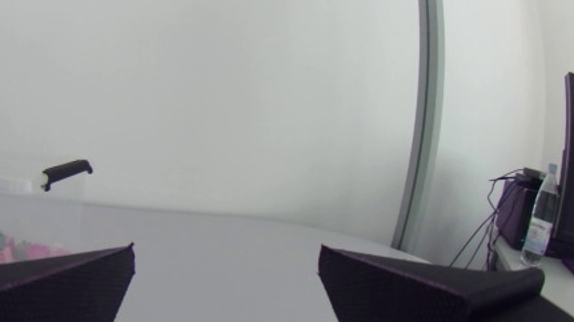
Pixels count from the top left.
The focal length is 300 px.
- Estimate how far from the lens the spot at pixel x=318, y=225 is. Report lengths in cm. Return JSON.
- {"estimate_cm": 89.6}
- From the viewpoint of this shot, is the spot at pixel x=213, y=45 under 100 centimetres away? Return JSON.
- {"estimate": true}
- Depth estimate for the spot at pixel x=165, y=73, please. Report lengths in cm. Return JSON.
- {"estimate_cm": 70.0}
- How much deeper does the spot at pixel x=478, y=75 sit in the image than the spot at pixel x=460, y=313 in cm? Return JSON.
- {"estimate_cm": 101.4}
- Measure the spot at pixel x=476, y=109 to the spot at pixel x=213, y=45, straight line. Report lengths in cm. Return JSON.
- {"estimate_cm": 104.0}
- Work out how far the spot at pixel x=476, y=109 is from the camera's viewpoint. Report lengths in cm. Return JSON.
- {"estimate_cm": 107.4}
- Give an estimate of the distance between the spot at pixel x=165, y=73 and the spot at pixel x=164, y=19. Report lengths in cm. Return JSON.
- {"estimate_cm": 15.0}
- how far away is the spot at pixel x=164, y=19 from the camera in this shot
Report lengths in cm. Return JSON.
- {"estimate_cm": 67.5}
